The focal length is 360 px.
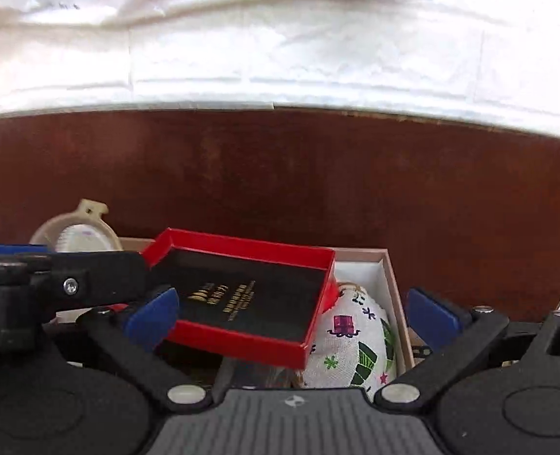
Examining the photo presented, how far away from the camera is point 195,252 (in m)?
0.28

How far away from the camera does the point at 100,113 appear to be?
0.886 feet

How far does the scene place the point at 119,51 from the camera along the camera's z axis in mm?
263

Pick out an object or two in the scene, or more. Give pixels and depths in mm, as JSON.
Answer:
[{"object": "brown cardboard container", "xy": [388, 276], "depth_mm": 282}]

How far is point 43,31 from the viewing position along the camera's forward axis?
0.25 meters

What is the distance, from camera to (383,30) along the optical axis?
9.88 inches

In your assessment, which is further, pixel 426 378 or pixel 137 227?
pixel 137 227

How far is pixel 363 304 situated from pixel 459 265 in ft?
0.46

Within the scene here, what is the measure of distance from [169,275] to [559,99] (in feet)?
1.27

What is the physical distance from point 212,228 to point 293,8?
19.9 cm

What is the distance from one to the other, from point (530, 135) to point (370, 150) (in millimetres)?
151

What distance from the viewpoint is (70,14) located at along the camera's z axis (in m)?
0.23

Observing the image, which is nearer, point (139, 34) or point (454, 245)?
point (139, 34)

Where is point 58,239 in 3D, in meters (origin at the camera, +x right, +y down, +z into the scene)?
(-0.194, 0.013, 0.275)

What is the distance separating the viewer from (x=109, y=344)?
7.4 centimetres

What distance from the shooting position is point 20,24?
0.23m

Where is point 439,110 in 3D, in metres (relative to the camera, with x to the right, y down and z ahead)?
(0.139, -0.100, 0.283)

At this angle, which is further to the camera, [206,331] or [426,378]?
[206,331]
